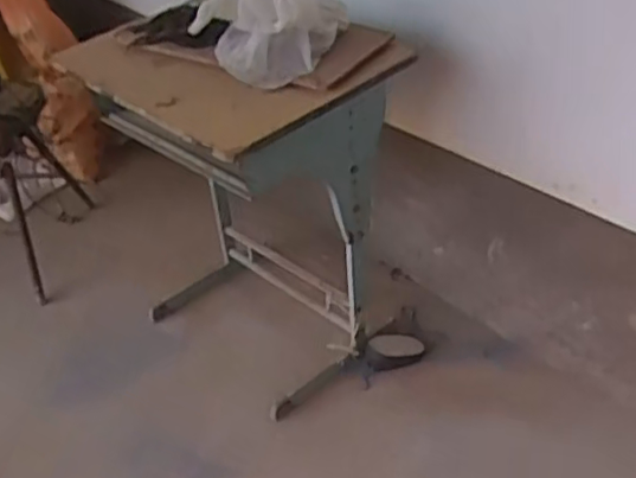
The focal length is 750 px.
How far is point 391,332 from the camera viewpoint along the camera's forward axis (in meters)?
2.078

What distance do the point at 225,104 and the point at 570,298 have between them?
3.237ft

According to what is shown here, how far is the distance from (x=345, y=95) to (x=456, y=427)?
2.774 ft

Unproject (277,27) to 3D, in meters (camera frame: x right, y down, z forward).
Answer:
(-0.079, -0.416, 1.482)

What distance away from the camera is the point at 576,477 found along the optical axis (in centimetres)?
167.7

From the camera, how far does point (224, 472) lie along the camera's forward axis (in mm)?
1673

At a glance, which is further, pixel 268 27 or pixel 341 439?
pixel 341 439

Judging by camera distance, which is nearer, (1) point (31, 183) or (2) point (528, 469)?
(2) point (528, 469)

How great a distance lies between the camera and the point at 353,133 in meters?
1.760

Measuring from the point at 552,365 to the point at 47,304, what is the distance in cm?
140.1

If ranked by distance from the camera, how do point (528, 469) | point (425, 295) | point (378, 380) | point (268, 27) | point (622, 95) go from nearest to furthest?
point (622, 95), point (268, 27), point (528, 469), point (378, 380), point (425, 295)

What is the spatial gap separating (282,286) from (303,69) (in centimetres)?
91.4

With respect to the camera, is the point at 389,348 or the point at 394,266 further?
the point at 394,266

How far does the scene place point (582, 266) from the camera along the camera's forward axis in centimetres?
180.9

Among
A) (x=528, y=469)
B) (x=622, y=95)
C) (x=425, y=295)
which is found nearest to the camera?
(x=622, y=95)

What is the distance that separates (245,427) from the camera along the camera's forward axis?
1.736 meters

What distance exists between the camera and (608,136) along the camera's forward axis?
1.464m

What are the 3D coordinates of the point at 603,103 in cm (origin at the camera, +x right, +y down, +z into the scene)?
(53.5, -25.3, 140.6)

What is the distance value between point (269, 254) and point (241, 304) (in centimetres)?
17.7

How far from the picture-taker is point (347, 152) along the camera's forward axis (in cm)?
175.9

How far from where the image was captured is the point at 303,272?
222.7cm

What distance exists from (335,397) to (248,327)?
1.385ft

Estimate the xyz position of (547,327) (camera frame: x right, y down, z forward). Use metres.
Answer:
(0.611, 0.236, 1.990)
